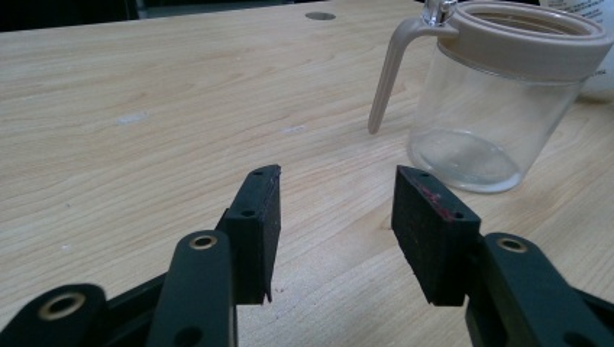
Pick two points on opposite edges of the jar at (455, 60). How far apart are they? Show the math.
Actual size ≈ 10.2 cm
Opposite edges: (400, 23), (555, 127)
Apparent size = √((555 - 400)² + (127 - 23)²) = 187 px
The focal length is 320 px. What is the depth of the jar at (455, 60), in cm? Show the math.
Depth = focal length × actual size / apparent size = 320 × 10.2 / 187 = 17.5 cm
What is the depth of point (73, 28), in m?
0.40
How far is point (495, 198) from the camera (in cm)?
19.4
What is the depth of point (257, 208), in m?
0.08
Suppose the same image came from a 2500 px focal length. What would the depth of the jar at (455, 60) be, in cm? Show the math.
Depth = focal length × actual size / apparent size = 2500 × 10.2 / 187 = 136.4 cm
